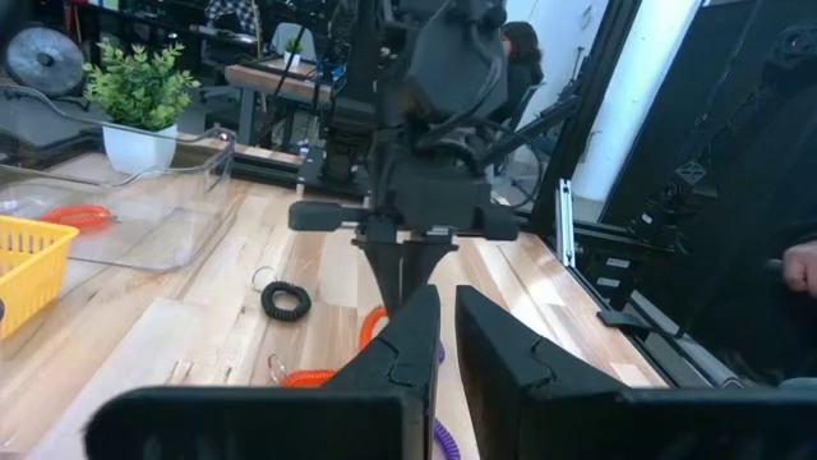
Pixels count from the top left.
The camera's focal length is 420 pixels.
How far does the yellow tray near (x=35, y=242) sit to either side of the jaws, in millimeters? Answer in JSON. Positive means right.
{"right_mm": -297}
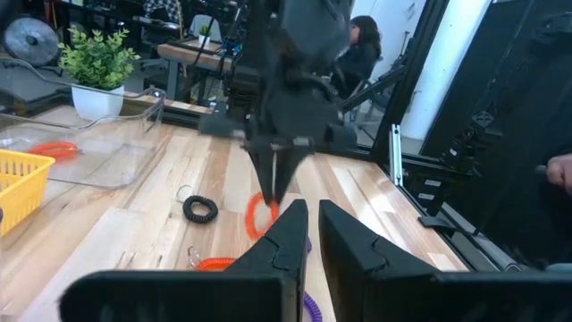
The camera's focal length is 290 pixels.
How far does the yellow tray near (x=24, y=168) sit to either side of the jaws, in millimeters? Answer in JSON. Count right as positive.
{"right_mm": -297}
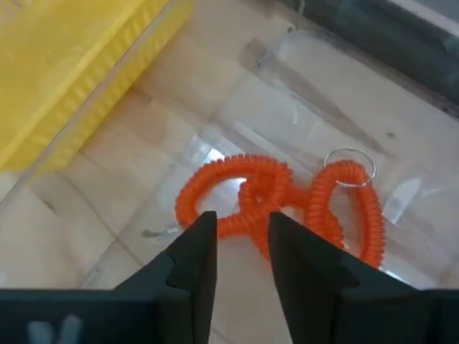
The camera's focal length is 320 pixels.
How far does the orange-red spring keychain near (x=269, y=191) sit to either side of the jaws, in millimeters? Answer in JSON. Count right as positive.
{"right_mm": 18}
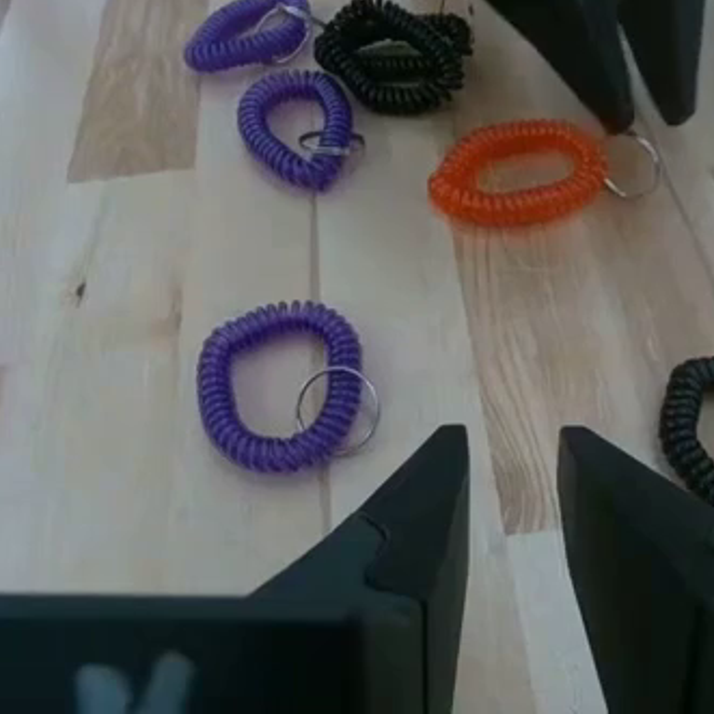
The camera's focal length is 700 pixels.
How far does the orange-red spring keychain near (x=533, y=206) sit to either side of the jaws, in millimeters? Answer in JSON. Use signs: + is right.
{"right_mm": 16}
